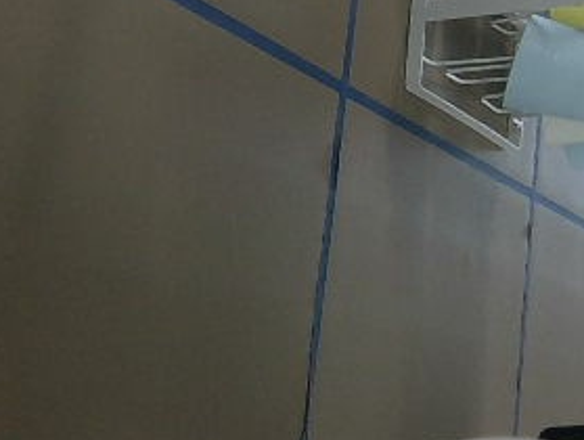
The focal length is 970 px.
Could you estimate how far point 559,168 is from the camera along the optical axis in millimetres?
1122

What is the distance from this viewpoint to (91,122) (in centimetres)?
50.1

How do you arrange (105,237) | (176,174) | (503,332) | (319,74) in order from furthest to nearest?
(503,332)
(319,74)
(176,174)
(105,237)

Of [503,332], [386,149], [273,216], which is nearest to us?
[273,216]

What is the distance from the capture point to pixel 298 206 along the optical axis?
0.67m

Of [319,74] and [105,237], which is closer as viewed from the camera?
[105,237]

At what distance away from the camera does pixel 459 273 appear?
0.90 meters

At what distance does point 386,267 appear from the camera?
0.78 meters

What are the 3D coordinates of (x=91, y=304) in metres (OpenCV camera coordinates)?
(-0.105, 0.044, 0.507)

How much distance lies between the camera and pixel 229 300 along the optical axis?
1.997ft

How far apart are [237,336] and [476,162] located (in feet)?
1.28

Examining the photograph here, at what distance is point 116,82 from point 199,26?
0.08 metres

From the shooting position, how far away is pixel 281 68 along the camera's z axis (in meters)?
0.65

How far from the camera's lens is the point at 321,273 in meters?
0.70

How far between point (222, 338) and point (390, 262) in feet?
0.73

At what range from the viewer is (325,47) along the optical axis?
0.69 m

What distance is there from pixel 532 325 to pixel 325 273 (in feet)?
1.39

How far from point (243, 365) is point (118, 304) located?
0.413 feet

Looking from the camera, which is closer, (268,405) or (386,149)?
(268,405)

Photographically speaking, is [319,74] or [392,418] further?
[392,418]

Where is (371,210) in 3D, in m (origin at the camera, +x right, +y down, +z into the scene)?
(0.061, -0.008, 0.757)

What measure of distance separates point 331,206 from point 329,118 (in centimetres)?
6.4

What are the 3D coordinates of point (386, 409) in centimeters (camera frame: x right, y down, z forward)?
(7.3, 14.8, 78.5)
